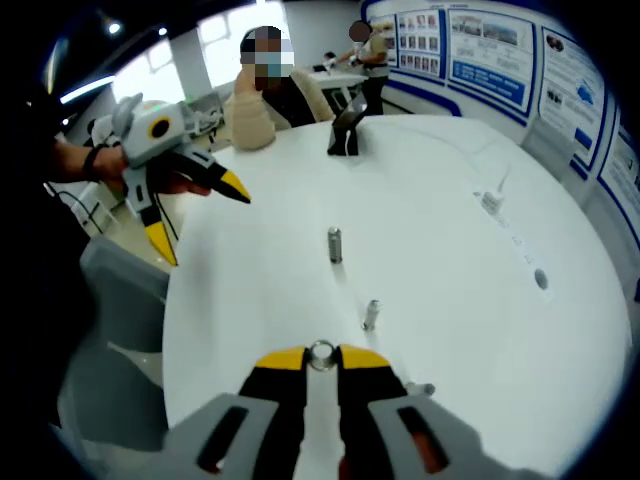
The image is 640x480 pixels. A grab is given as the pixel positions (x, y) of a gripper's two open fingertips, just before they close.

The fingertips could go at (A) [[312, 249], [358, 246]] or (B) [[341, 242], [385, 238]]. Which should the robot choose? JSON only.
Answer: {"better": "A", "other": "finger_hits_object"}

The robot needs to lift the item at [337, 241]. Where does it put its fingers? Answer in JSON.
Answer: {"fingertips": [[322, 248], [348, 246]]}

